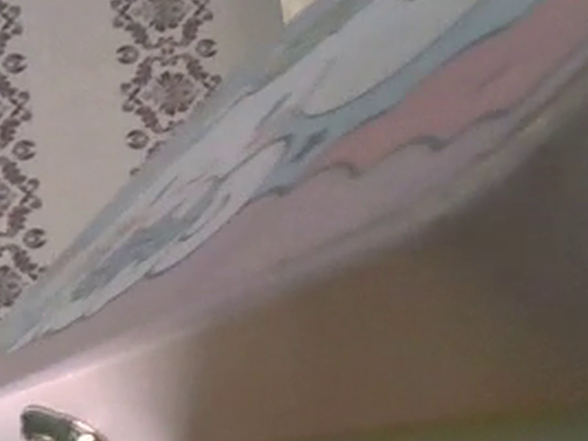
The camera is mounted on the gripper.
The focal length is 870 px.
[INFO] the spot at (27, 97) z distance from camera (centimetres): 57.2
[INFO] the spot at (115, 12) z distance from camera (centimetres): 59.3
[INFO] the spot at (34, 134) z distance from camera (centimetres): 57.1
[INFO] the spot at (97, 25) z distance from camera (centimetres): 58.9
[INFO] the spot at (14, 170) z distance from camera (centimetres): 56.5
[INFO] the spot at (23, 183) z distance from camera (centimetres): 56.6
